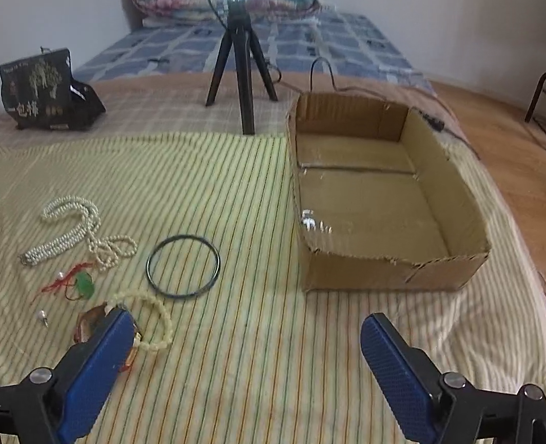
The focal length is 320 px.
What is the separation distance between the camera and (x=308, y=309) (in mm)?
257

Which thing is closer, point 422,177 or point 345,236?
point 345,236

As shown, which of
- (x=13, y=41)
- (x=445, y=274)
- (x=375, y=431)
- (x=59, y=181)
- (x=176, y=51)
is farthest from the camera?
(x=176, y=51)

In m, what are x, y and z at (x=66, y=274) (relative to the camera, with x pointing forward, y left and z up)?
(0.261, 0.203, -0.053)

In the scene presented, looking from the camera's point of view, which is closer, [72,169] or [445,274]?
[445,274]

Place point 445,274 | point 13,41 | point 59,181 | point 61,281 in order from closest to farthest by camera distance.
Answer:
point 445,274
point 61,281
point 59,181
point 13,41

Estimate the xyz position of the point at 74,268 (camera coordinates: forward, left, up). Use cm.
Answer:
(26.8, 19.7, -4.7)

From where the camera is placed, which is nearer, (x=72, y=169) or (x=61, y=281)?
(x=61, y=281)

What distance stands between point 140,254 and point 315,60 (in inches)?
25.74

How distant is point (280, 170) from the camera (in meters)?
0.38

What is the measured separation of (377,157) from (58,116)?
50.9cm

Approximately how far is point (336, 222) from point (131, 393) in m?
0.24

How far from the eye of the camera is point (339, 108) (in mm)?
401

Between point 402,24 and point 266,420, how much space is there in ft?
5.94

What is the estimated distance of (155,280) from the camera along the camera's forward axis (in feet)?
0.88

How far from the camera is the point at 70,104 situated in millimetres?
406

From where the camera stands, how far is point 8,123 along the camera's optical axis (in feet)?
1.59

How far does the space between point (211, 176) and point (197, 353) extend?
21.0cm

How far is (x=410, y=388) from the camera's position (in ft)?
0.23

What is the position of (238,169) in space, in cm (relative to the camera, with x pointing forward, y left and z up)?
(37.3, 4.1, 6.3)

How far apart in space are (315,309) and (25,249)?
0.32 meters

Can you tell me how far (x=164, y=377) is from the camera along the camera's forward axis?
0.688 ft

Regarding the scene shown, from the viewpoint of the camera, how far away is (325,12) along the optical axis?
126.8cm
